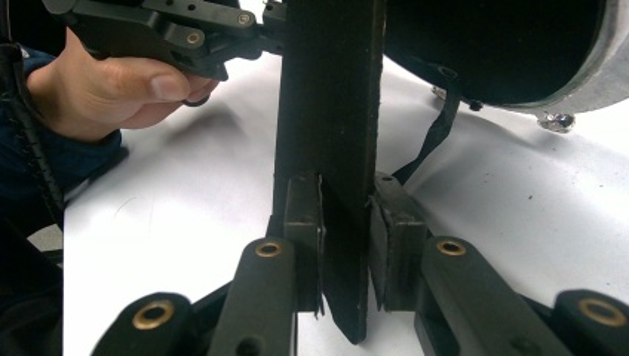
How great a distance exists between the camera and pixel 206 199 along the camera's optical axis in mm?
201

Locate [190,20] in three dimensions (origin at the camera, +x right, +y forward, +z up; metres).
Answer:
(-0.051, 0.133, 0.065)

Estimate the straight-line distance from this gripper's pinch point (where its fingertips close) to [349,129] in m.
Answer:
0.032

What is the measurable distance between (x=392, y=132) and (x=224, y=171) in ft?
0.357

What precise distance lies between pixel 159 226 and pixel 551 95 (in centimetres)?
20.8

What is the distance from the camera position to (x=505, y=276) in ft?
0.382

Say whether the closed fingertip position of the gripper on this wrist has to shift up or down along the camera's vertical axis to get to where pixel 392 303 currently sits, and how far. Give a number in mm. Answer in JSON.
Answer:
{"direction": "down", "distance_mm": 22}

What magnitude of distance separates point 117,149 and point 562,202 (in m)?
0.295

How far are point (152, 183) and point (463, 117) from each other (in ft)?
0.688

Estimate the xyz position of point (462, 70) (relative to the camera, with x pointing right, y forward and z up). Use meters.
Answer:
(0.060, 0.130, 0.044)

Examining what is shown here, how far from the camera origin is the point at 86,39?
5.67 inches

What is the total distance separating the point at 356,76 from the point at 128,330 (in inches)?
2.83

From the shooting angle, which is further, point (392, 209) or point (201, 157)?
point (201, 157)

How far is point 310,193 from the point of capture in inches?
3.39

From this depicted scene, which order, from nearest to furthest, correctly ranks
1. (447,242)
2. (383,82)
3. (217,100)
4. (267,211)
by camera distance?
(447,242)
(267,211)
(383,82)
(217,100)

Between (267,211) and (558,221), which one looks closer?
(558,221)

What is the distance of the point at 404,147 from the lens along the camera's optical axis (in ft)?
0.557

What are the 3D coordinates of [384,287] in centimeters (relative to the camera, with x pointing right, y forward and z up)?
(1.6, 7.3, -2.5)

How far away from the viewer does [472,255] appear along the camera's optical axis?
6.4 cm

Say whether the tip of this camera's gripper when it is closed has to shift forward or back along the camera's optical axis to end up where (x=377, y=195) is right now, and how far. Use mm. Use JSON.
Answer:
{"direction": "back", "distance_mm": 29}

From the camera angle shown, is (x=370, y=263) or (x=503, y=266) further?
(x=503, y=266)

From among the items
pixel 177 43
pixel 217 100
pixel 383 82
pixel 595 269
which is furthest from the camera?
pixel 217 100

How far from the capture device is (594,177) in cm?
12.6

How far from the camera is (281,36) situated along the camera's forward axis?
0.457 feet

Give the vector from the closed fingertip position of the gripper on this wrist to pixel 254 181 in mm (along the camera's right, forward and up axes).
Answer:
(-45, 83, 4)

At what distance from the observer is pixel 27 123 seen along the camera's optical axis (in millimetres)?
194

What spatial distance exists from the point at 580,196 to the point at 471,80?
2.41 inches
